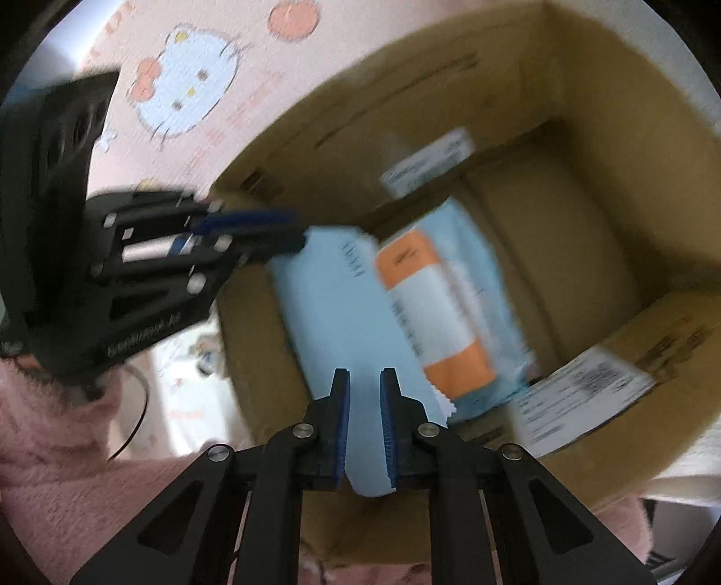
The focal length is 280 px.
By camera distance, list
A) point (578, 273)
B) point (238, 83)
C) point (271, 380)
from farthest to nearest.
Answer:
point (238, 83), point (578, 273), point (271, 380)

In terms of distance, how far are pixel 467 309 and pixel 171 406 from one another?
25.27 inches

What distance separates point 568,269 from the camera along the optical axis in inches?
8.31

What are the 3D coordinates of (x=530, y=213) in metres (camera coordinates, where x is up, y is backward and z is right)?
(0.088, -0.233, 0.169)

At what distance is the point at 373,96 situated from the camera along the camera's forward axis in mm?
135

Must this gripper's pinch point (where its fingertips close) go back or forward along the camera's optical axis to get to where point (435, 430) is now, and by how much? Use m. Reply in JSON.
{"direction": "back", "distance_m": 0.051}

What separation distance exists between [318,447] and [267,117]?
45.4 cm

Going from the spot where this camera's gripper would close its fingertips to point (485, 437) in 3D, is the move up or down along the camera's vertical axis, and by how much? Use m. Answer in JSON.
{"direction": "down", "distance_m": 0.054}

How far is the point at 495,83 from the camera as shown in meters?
0.133

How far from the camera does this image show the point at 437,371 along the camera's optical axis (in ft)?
0.543

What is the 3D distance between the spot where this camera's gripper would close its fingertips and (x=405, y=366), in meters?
0.031

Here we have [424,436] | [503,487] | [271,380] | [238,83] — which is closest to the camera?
[503,487]

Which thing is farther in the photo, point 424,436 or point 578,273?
point 578,273

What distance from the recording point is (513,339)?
0.183 metres

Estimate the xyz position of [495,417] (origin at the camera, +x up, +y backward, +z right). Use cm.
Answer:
(-8.3, -17.2, 9.6)

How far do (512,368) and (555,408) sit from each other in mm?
49

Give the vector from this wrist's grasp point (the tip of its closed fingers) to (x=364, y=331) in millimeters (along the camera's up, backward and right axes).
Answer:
(20, -27, 1)

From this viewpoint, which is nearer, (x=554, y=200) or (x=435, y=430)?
(x=435, y=430)

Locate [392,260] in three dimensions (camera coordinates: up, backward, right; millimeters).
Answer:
(27, -185, 20)

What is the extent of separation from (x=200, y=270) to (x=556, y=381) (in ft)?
0.735

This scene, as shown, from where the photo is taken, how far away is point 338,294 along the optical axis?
6.41 inches

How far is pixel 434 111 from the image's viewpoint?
0.499ft

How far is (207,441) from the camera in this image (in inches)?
16.95

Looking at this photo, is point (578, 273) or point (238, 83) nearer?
point (578, 273)

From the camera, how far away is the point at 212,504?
0.045 metres

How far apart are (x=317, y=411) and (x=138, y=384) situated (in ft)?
2.577

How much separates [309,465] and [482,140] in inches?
9.54
